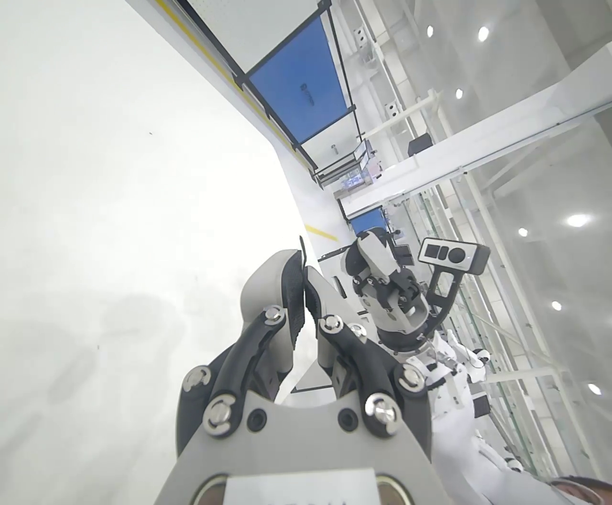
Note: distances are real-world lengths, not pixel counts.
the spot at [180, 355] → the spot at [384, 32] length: 591.0 cm
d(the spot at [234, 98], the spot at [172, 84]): 222.8 cm
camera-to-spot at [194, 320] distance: 21.9 cm
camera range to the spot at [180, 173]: 27.3 cm
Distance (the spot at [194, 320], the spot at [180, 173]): 18.6 cm
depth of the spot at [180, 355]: 19.4 cm
